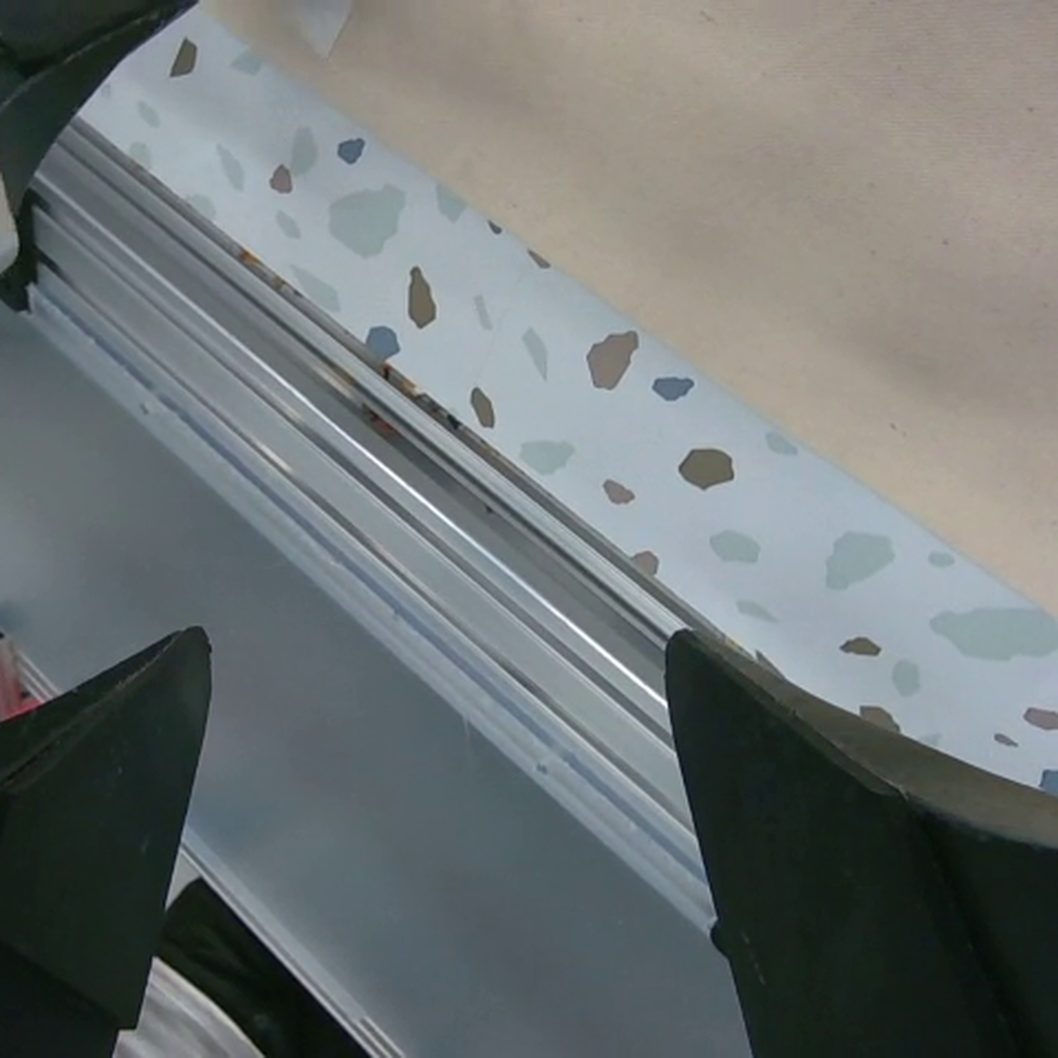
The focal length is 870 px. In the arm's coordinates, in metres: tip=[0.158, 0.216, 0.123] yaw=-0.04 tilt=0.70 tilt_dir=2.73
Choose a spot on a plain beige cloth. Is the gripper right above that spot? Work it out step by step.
Plain beige cloth: at (860, 203)
Going straight down, the gripper lands at: (719, 400)
Error right in the image ≈ 0.022 m
Error up in the image ≈ 0.054 m
Image right, in the arm's axes = (cos(yaw), sin(yaw)) = (cos(-0.04), sin(-0.04)) = (0.999, -0.040)
Image up, in the arm's axes = (-sin(yaw), cos(yaw)) = (0.040, 0.999)
Move = error right · image right + error up · image up = 0.022 · (0.999, -0.040) + 0.054 · (0.040, 0.999) = (0.024, 0.053) m
New position = tip + move = (0.158, 0.216) + (0.024, 0.053) = (0.182, 0.269) m
Length of the move = √(0.024² + 0.053²) = 0.058 m
Lined up (within 0.02 m)? 0.058 ≥ 0.02, so no
